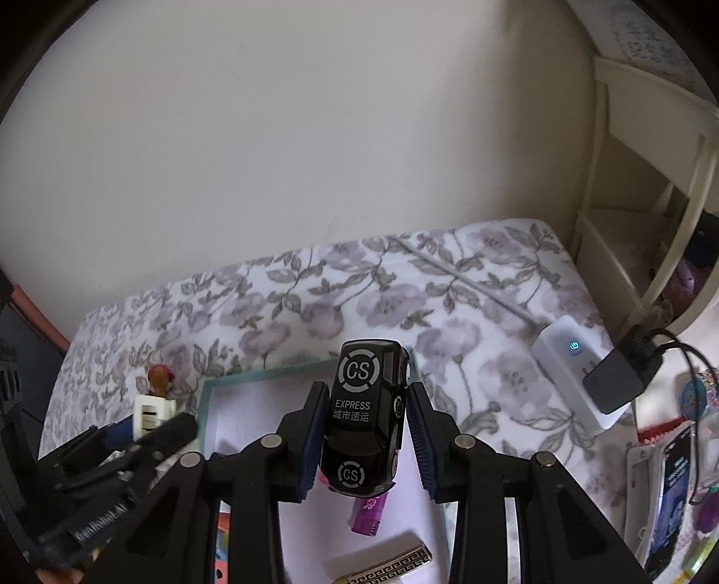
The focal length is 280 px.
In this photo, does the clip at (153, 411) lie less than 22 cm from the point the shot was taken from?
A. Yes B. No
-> A
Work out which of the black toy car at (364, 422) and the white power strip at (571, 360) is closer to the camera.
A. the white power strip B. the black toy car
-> B
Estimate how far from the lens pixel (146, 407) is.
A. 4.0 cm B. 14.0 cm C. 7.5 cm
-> B
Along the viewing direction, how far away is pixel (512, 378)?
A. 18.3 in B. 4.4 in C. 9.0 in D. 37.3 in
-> C
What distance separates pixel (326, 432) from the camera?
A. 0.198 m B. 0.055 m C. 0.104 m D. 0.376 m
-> C
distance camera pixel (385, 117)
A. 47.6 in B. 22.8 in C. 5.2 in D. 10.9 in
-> D
